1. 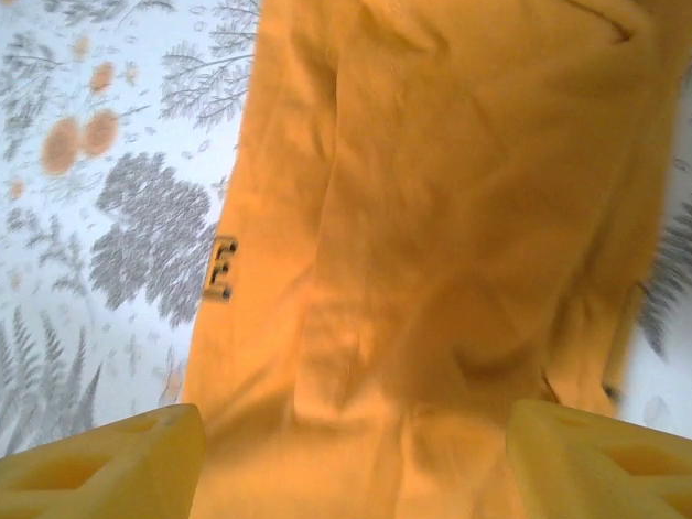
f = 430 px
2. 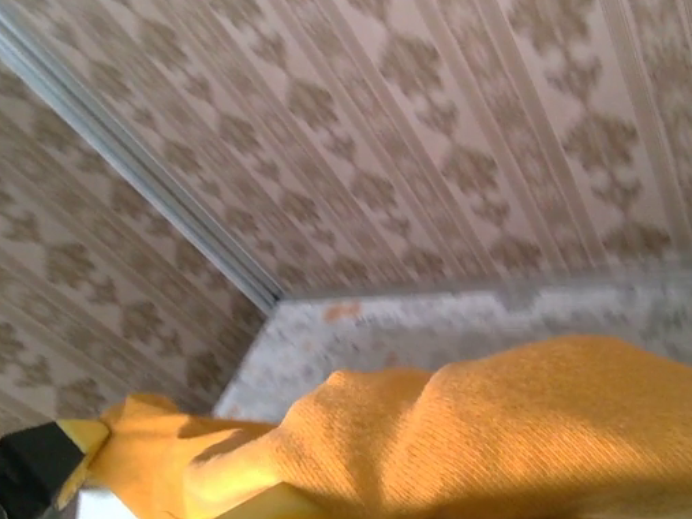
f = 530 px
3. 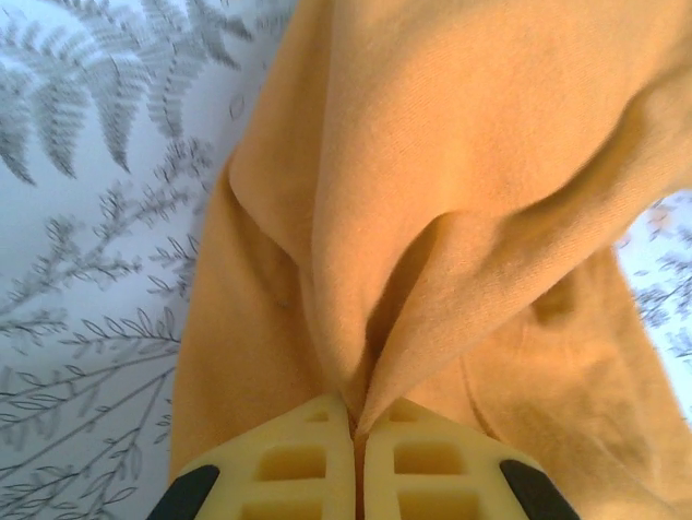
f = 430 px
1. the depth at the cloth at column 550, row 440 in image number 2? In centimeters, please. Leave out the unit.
6.5
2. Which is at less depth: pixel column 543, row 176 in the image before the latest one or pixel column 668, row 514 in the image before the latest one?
pixel column 668, row 514 in the image before the latest one
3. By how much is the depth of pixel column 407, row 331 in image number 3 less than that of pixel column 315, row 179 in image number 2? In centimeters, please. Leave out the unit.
62.5
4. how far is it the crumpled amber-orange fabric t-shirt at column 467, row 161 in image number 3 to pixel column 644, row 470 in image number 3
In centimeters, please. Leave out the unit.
12.1
